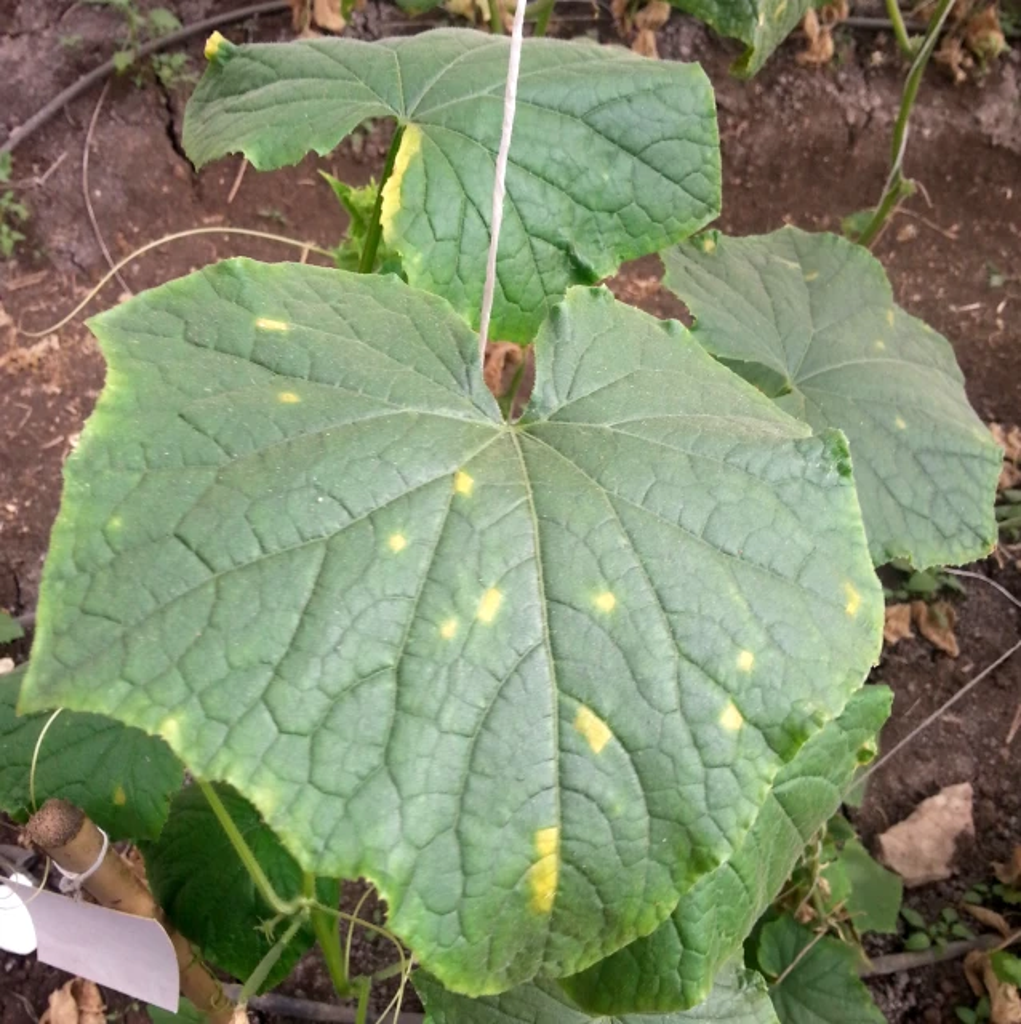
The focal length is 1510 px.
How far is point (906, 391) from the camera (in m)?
0.550
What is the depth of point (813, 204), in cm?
99.6
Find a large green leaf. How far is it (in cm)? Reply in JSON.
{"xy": [458, 600], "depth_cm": 33.4}
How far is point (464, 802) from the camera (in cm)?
32.1
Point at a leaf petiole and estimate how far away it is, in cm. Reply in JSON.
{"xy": [378, 207], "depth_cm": 46.5}
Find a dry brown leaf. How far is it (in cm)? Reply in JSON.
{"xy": [928, 837], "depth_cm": 72.4}
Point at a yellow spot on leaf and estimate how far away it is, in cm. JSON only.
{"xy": [397, 178], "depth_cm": 42.8}
